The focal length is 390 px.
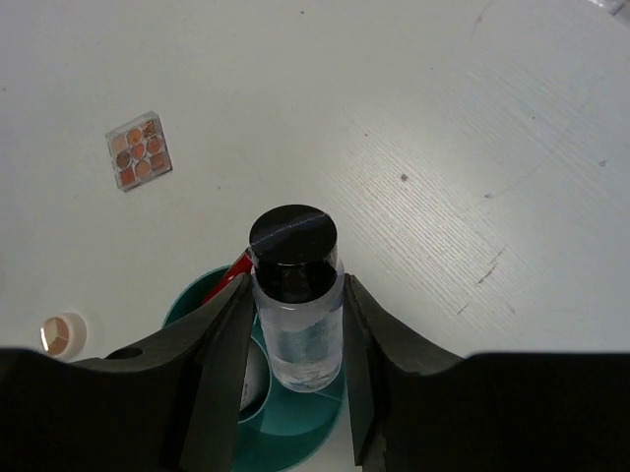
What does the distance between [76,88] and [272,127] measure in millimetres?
269

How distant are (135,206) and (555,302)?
422 millimetres

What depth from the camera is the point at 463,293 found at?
1.086ft

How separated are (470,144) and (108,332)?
1.364 feet

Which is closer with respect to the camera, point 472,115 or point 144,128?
point 472,115

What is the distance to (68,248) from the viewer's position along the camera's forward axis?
1.460ft

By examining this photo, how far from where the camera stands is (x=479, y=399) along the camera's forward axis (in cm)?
3.4

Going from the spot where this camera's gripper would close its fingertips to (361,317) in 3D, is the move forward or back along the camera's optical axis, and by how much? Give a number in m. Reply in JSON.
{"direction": "back", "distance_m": 0.048}

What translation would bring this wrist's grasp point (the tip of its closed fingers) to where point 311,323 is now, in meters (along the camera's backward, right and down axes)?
(0.009, 0.005, 0.013)

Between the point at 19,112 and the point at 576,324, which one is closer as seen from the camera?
the point at 576,324

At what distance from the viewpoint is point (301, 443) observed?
297 millimetres

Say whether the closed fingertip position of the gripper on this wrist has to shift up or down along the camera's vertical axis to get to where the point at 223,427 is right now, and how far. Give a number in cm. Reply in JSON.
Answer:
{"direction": "down", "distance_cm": 3.0}

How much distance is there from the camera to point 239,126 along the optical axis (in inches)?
15.88

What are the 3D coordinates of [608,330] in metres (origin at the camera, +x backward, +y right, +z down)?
(-0.301, 0.232, 0.070)

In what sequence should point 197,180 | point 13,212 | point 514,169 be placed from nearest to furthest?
point 514,169, point 197,180, point 13,212

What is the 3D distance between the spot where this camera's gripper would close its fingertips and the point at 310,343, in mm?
23

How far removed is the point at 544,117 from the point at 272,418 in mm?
351

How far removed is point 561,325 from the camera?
1.015 feet

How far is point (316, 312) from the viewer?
0.137m

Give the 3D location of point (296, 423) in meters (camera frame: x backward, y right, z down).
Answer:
(-0.327, -0.016, 0.155)

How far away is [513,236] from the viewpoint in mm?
326

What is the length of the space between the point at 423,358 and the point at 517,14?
387 millimetres

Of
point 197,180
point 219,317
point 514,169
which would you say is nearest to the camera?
point 219,317

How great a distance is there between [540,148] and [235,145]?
287 mm

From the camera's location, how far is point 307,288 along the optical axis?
12.9cm

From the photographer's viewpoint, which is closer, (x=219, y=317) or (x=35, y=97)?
(x=219, y=317)

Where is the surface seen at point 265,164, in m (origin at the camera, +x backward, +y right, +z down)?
(-0.391, -0.051, -0.078)
